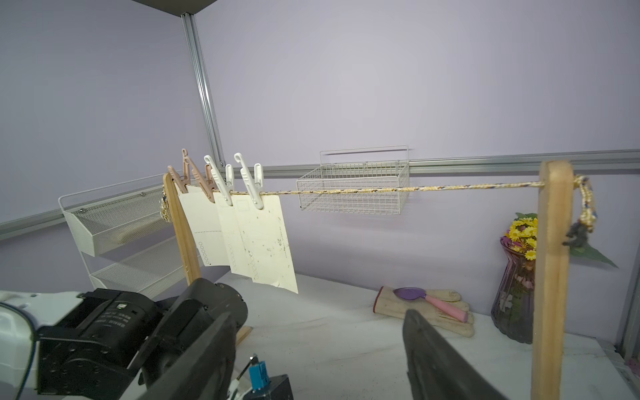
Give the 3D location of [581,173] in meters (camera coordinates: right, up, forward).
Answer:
(0.543, 0.042, 0.458)

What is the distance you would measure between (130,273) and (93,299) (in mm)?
547

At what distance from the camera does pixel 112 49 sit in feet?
2.12

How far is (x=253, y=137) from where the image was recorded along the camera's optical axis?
2.783 feet

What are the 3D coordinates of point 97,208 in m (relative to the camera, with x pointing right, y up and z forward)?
(-0.593, -0.033, 0.606)

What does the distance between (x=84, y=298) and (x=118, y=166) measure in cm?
57.7

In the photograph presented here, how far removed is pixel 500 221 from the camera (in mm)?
552

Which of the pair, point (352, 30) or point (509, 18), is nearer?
point (509, 18)

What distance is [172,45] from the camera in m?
0.79

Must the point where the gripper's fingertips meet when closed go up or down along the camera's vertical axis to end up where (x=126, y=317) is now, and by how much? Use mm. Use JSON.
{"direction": "down", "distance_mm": 67}

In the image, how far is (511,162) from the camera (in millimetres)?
497

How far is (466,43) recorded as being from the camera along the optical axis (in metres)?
0.48

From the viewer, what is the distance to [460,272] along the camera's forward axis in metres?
0.63

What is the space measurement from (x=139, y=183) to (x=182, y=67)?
425 millimetres

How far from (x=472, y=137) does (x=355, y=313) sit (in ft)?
1.76

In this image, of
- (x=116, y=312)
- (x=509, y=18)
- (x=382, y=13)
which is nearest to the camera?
(x=116, y=312)

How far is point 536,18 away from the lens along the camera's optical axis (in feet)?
1.41

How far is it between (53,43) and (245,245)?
2.299ft

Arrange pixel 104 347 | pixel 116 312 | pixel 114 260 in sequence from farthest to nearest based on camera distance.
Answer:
pixel 114 260
pixel 116 312
pixel 104 347

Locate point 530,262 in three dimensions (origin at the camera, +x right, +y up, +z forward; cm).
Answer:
(45.9, -13.5, 48.0)

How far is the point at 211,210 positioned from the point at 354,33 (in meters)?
0.54

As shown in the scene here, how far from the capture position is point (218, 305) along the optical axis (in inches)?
9.22

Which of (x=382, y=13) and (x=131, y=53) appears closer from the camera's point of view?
(x=382, y=13)

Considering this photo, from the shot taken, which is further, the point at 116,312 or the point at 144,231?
the point at 144,231

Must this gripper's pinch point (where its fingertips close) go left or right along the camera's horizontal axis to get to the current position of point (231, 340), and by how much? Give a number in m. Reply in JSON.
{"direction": "left", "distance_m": 0.035}

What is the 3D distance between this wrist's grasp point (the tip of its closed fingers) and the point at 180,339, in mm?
198

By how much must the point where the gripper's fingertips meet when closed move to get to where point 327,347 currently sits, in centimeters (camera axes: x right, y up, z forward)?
(2.9, -31.4, 48.0)
